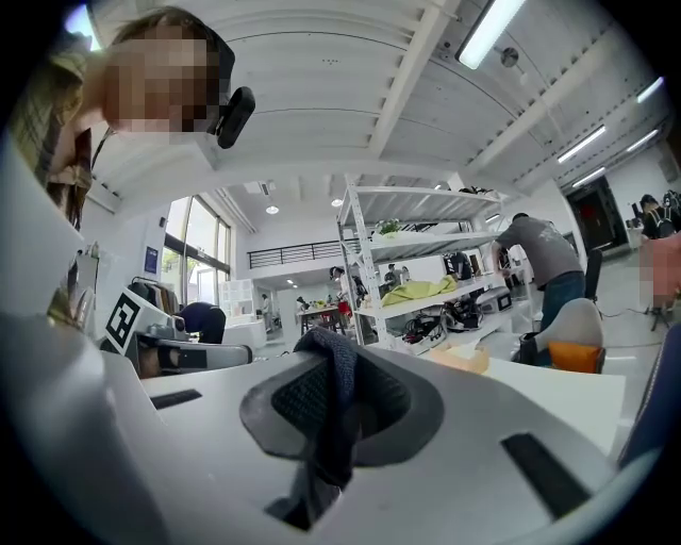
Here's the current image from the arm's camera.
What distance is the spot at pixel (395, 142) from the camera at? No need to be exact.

6ft

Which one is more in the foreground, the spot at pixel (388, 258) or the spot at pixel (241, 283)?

the spot at pixel (388, 258)

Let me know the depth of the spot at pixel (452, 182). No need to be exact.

7ft

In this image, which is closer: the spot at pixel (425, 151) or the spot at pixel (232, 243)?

the spot at pixel (425, 151)

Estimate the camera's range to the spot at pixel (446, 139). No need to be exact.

6ft

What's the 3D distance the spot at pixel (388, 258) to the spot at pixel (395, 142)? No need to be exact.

5ft

